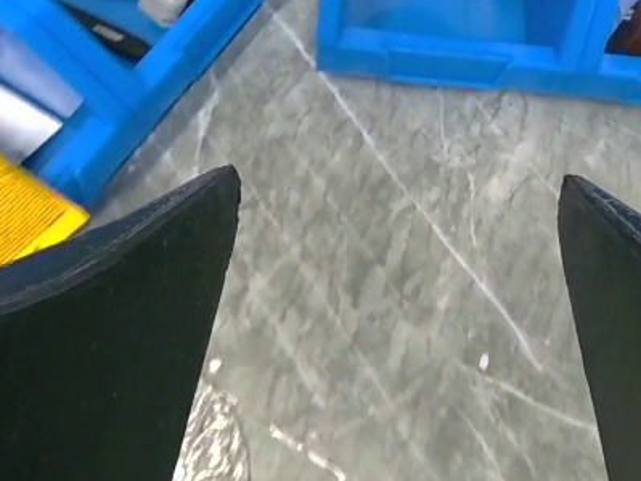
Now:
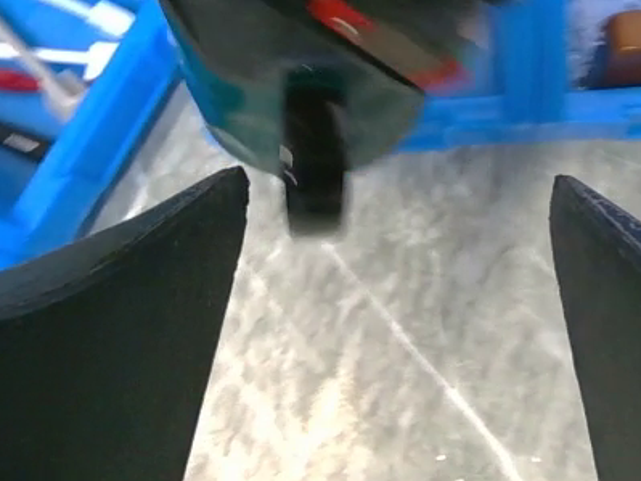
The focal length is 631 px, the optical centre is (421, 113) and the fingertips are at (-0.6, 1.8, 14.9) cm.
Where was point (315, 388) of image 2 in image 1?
[365, 272]
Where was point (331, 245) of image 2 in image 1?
[384, 159]
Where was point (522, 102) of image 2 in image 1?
[573, 50]
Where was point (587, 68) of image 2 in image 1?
[611, 41]
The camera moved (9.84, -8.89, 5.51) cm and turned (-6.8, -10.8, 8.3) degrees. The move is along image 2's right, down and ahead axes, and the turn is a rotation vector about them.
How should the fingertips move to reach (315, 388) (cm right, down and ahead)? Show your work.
Match in image 1: (365, 272)
Lens distortion: small
Corrected for the turn = (365, 272) rotated by (6.8, 10.8, -8.3) degrees = (502, 193)
Disparity in y = 193 - 388 = -195 px
Pixels from centre = 193 - 113 = 80 px
Depth = (focal length * move down - pixels from centre * move ahead) / disparity = (631 * (-8.89) - 80 * 5.51) / (-195) = (-5609.59 - 440.8) / (-195) = -6050.39 / (-195) = 31.0 cm
Right of the camera = (x - centre x) * depth / focal length = (315 - 421) * 31.0 / 631 = -5.2 cm
Down from the camera = (y - centre y) * depth / focal length = (388 - 113) * 31.0 / 631 = 13.5 cm
Offset = (right, down, depth) - fingertips = (-5.2, 13.5, 31.0) - (-0.6, 1.8, 14.9) = (-4.6, 11.7, 16.1) cm
Between the fingers? no
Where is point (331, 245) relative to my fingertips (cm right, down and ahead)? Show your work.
Match in image 1: (384, 159)
Lens distortion: small
Corrected for the turn = (384, 159) rotated by (6.8, 10.8, -8.3) degrees = (505, 80)
Disparity in x = 505 - 331 = 174 px
Pixels from centre = 505 - 421 = 84 px
Depth = (focal length * move right - pixels from centre * move ahead) / disparity = (631 * 9.84 - 84 * 5.51) / 174 = (6209.04 - 462.84) / 174 = 5746.2 / 174 = 33.0 cm
Right of the camera = (x - centre x) * depth / focal length = (331 - 421) * 33.0 / 631 = -4.7 cm
Down from the camera = (y - centre y) * depth / focal length = (245 - 113) * 33.0 / 631 = 6.9 cm
Offset = (right, down, depth) - fingertips = (-4.7, 6.9, 33.0) - (-0.6, 1.8, 14.9) = (-4.1, 5.1, 18.1) cm
Between the fingers? no
